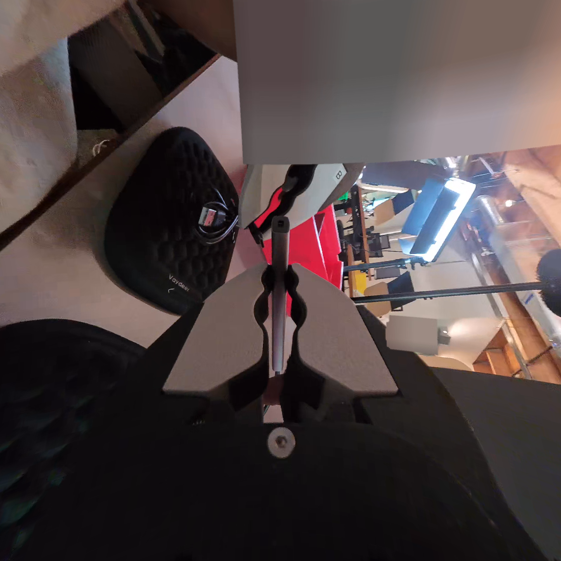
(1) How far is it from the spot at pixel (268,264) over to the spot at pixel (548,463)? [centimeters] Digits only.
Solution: 69.9
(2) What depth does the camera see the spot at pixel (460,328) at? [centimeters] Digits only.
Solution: 469.3
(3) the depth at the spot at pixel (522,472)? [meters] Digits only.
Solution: 0.436
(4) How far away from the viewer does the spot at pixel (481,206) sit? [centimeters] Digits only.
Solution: 397.8
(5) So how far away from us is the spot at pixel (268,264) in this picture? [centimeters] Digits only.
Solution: 12.3
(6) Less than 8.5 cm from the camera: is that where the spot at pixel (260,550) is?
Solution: Yes.
